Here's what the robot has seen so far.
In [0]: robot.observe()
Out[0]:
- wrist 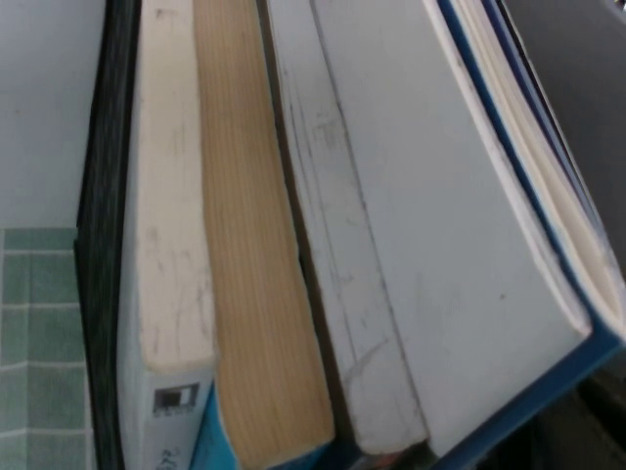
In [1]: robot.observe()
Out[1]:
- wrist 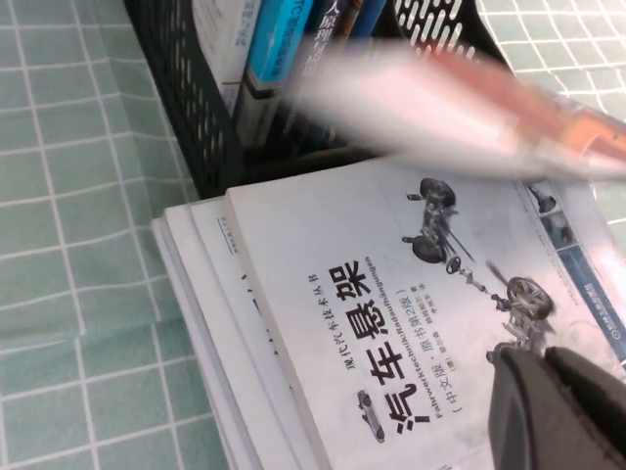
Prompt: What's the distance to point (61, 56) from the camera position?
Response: 20.5 inches

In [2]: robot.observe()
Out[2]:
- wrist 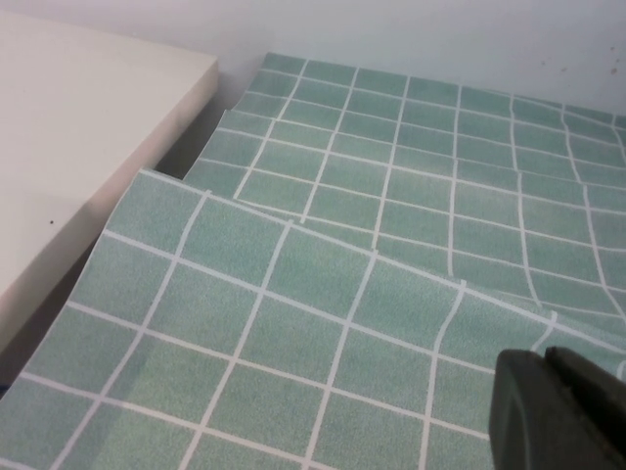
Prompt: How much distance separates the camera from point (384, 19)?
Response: 22.2 inches

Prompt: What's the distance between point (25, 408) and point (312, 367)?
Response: 5.0 inches

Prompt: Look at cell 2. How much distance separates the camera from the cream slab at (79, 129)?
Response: 17.9 inches

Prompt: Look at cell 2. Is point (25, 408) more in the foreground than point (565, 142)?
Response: yes

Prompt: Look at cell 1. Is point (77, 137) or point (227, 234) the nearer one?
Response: point (227, 234)

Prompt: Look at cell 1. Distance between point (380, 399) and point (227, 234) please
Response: 5.2 inches

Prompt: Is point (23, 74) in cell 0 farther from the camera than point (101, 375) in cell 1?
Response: no

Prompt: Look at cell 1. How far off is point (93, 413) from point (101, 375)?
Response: 1.0 inches

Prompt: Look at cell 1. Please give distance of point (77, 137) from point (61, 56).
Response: 3.5 inches

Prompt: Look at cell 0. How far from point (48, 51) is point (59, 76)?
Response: 0.7 inches

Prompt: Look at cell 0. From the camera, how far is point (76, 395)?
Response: 14.5 inches

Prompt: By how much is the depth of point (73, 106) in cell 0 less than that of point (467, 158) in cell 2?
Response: 6.2 inches

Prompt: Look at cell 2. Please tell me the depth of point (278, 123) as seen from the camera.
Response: 19.6 inches

